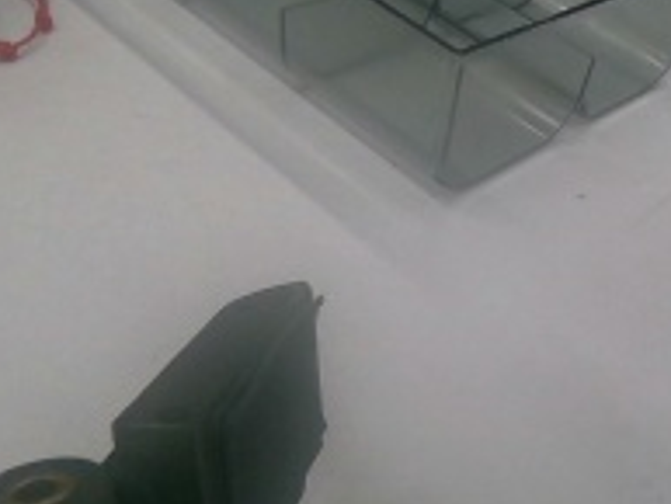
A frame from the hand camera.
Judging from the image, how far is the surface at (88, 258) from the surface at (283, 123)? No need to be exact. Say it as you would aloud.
three inches

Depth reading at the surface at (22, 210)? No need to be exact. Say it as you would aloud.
seven inches

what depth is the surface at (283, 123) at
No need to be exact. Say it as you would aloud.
nine inches

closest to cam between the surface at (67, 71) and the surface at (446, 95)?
the surface at (446, 95)

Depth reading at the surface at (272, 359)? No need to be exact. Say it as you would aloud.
three inches

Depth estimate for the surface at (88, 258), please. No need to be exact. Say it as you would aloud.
seven inches

